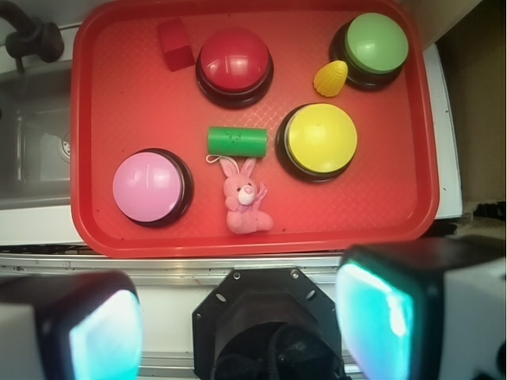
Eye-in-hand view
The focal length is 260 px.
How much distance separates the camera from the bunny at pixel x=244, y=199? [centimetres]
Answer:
26.6 cm or so.
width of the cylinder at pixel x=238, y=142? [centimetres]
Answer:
3.0 cm wide.
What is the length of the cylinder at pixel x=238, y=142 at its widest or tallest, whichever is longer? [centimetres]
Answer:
around 6.2 cm
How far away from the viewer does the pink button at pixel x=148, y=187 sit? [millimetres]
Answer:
I'd estimate 261 mm.
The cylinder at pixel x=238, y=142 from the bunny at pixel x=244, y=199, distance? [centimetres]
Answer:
They're about 5.9 cm apart.
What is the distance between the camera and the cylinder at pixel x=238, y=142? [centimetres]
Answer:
The camera is 27.1 cm from the cylinder at pixel x=238, y=142.
